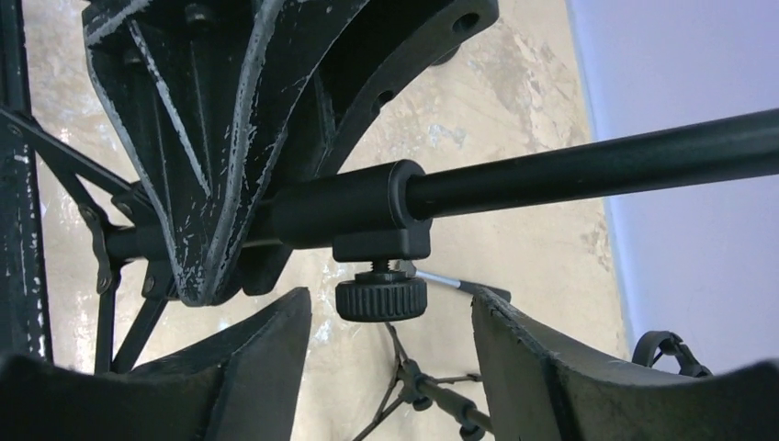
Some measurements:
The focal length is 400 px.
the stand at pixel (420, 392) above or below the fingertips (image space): Below.
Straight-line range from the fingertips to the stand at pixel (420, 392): 28.4 cm.
